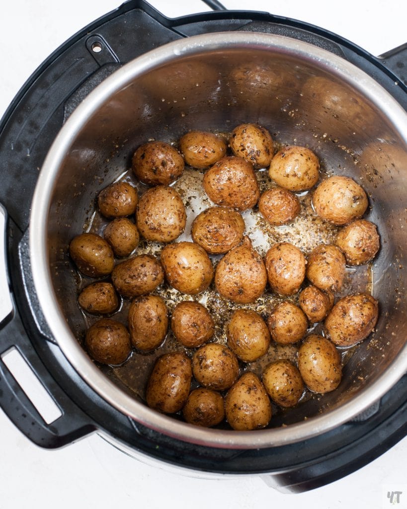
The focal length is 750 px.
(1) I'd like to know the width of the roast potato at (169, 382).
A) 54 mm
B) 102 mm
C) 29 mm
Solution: C)
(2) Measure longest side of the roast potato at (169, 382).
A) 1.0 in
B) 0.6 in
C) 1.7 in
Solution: C)
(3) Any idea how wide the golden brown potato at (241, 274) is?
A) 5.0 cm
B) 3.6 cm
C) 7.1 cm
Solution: B)
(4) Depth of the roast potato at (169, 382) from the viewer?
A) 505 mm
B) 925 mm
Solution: A)
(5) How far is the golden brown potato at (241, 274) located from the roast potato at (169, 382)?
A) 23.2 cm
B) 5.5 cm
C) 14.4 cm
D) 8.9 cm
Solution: D)
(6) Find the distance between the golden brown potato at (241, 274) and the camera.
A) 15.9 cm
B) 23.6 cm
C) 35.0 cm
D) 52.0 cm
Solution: D)
